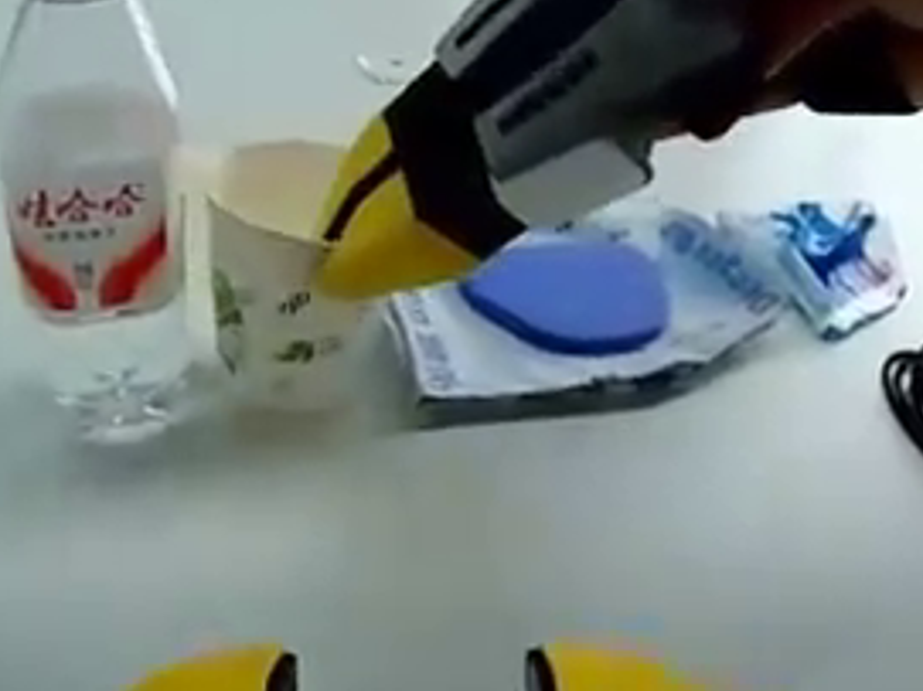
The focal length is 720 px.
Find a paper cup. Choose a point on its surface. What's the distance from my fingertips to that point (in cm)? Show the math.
Where the fingertips would meet: at (400, 615), depth ≈ 12.4 cm
Paper cup: at (291, 342), depth ≈ 22.3 cm
Forward = object depth − fingertip depth = 22.3 − 12.4 = 9.9 cm
Right of the fingertips ≈ -3.6 cm
Down from the fingertips ≈ -4.9 cm
Total distance = √(forward² + right² + down²) = √(9.9² + (-3.6)² + (-4.9)²) = 11.6 cm
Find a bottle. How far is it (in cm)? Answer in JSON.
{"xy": [86, 107], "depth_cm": 15.4}
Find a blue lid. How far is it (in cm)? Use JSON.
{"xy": [570, 294], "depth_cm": 32.0}
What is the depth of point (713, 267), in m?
0.351
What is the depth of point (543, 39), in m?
0.163
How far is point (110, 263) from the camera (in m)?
0.181
